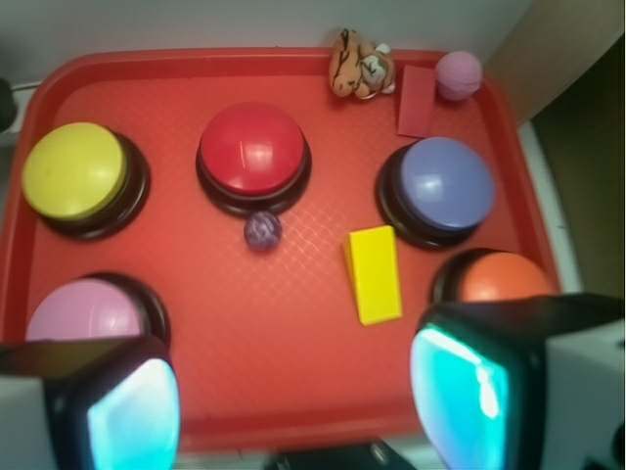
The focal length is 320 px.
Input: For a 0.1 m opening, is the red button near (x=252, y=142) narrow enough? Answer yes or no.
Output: Yes
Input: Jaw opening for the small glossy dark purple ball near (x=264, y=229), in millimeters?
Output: Approx. 24 mm
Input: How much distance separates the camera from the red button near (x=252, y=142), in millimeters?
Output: Approx. 214 mm
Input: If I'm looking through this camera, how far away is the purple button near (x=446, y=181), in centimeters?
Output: Approx. 21.8 cm
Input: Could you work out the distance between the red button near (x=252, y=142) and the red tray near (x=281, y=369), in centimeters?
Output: Approx. 15.2 cm
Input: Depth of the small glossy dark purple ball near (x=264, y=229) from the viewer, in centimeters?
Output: Approx. 21.3 cm
